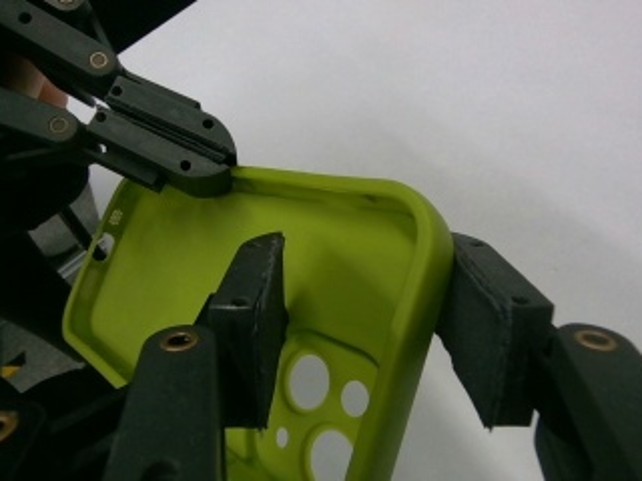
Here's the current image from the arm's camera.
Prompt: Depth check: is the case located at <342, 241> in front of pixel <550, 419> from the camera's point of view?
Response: nope

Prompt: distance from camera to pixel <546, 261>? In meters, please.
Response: roughly 0.187 meters

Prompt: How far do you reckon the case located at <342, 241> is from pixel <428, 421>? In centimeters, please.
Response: roughly 10.4 centimeters

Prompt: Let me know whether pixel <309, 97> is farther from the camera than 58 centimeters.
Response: nope

